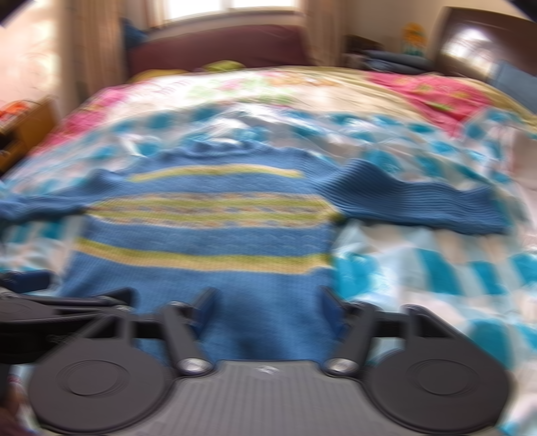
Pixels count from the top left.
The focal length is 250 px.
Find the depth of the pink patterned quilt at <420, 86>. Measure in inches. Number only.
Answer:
27.1
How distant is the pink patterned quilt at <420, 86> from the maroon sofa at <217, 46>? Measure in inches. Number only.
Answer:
66.0
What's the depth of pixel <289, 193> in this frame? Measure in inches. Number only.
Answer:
12.3
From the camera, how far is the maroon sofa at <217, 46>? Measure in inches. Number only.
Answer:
63.8
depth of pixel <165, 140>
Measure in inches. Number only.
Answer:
18.7
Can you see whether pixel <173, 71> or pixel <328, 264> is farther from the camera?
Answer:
pixel <173, 71>
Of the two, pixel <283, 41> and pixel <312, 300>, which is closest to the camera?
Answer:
pixel <312, 300>
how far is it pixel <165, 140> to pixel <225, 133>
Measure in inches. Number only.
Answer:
5.3
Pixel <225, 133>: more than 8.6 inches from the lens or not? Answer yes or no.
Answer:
Yes
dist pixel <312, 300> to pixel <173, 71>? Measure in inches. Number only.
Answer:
85.5
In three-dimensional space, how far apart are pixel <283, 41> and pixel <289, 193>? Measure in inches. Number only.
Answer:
77.4
